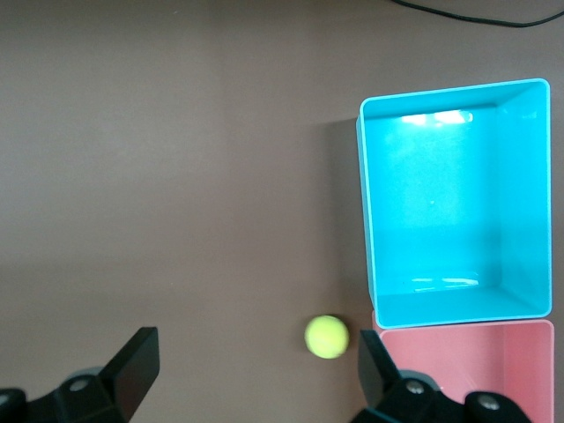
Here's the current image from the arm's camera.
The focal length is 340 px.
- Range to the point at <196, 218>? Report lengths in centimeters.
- 56.7 cm
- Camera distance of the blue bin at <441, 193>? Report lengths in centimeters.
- 54.2 cm
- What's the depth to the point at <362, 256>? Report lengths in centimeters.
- 56.2 cm
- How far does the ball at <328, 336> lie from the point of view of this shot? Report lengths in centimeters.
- 54.6 cm
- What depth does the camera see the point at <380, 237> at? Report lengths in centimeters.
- 55.9 cm
